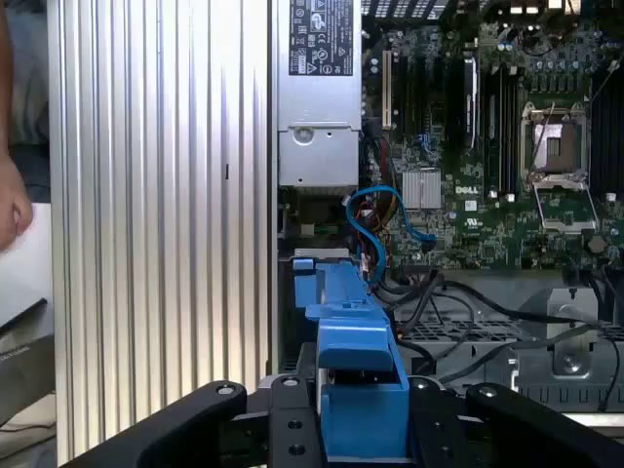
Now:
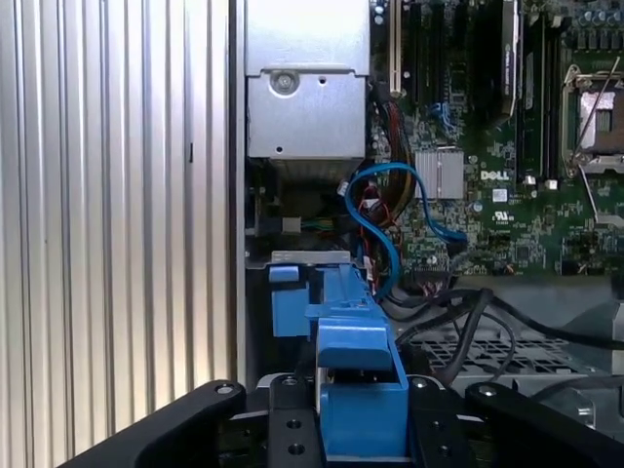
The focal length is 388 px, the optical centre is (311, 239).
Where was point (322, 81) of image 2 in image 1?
[329, 134]
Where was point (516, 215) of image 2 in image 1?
[484, 221]
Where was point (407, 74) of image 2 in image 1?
[396, 112]
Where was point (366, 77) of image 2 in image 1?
[358, 131]
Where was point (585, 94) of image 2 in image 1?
[538, 125]
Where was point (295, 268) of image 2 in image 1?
[311, 260]
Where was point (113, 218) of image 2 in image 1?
[167, 223]
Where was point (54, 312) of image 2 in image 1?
[121, 296]
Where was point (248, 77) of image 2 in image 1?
[279, 132]
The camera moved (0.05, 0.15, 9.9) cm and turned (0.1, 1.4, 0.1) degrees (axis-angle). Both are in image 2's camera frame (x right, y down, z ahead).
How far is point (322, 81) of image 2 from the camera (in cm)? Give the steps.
Match in image 1: (329, 134)
Lens distortion: small
With the camera's turn undone = (329, 134) rotated by (-0.1, -1.4, -0.1) degrees = (319, 135)
Shift in y = 135 - 81 = 54 px
Pixels from centre = 135 - 239 = -104 px
Depth = (focal length * move down - pixels from centre * move ahead) / shift = (388 * 0.15 - (-104) * 9.9) / 54 = (58.2 - (-1029.6)) / 54 = 1087.8 / 54 = 20.1 cm
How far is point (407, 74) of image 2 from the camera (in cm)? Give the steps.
Match in image 1: (396, 112)
Lens distortion: small
With the camera's turn undone = (396, 112) rotated by (-0.1, -1.4, -0.1) degrees = (386, 113)
Shift in y = 113 - 74 = 39 px
Pixels from centre = 113 - 239 = -126 px
Depth = (focal length * move down - pixels from centre * move ahead) / shift = (388 * 0.15 - (-126) * 9.9) / 39 = (58.2 - (-1247.4)) / 39 = 1305.6 / 39 = 33.5 cm
